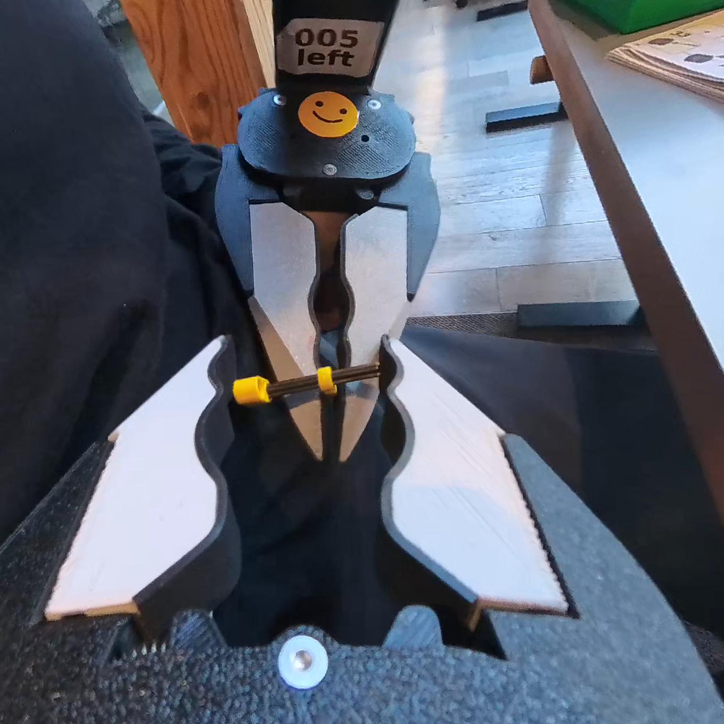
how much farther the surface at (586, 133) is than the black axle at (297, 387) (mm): 187
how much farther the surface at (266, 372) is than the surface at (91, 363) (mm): 46
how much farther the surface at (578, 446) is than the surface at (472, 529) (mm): 222
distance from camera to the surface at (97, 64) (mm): 156
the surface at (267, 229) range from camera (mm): 165
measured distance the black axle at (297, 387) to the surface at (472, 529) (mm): 79
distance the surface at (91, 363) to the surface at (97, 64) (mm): 118
